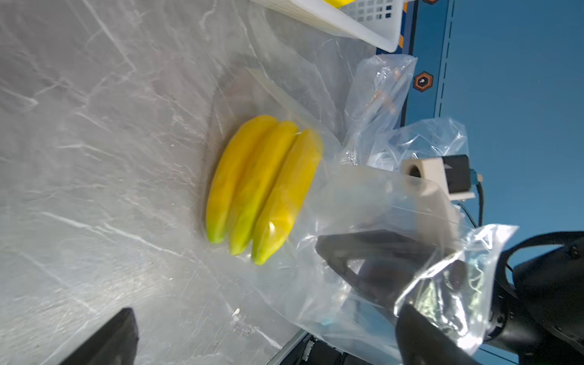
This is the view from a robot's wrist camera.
The camera sees the banana at column 259, row 187 at a depth of 251 mm.
Judging by eye, the spot at pixel column 113, row 279 is 208 mm from the camera.
Going straight from the banana at column 259, row 187 to the spot at pixel column 546, row 115 covers 659 mm.
Straight-line distance, the spot at pixel column 113, row 279 to the spot at pixel column 274, row 246: 136 mm.
From the lens, the spot at pixel column 102, row 107 is about 181 mm away.
